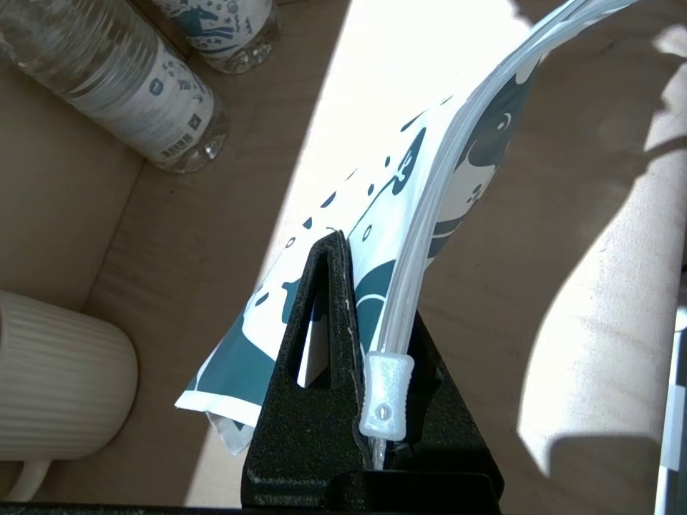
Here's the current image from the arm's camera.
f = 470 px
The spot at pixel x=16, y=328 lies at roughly 0.228 meters from the camera.
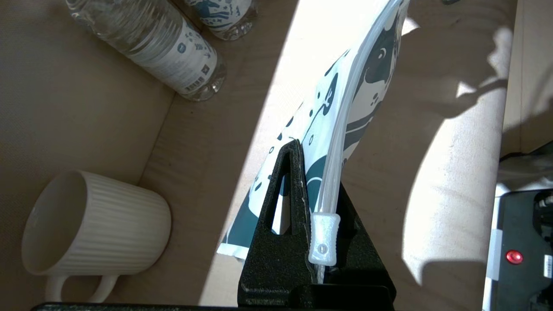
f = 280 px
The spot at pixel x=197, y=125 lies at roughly 0.343 meters from the camera.
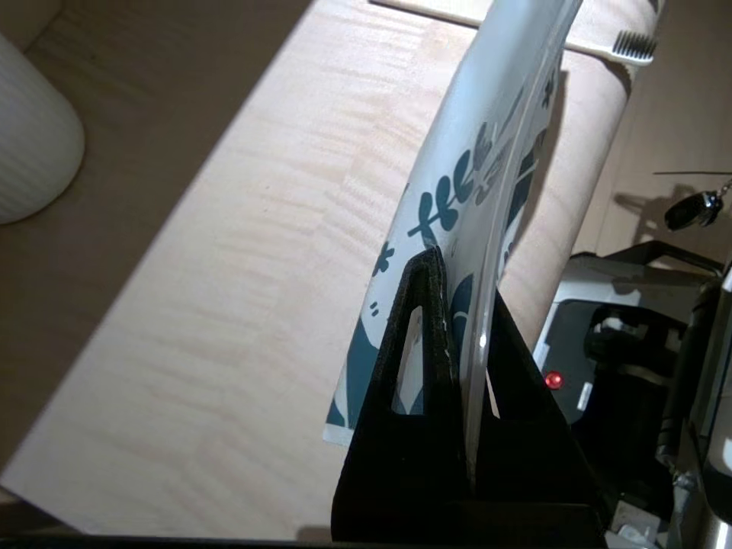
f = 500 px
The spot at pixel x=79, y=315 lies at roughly 0.268 meters from the camera.
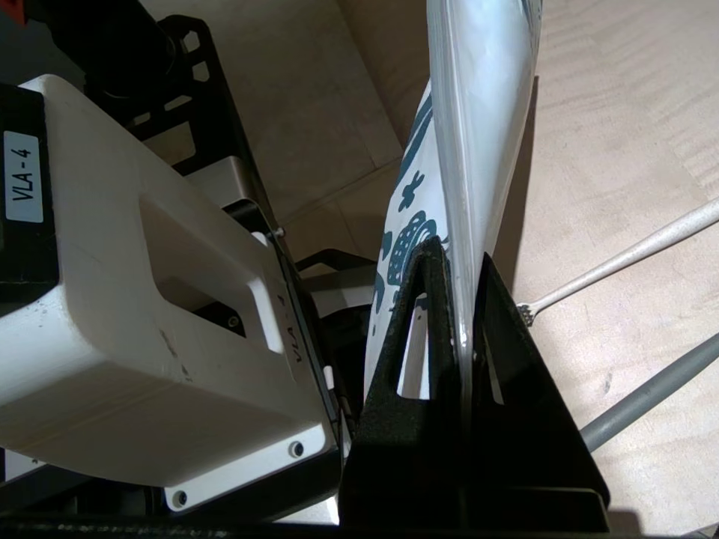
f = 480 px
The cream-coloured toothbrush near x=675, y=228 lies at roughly 0.230 meters from the camera.
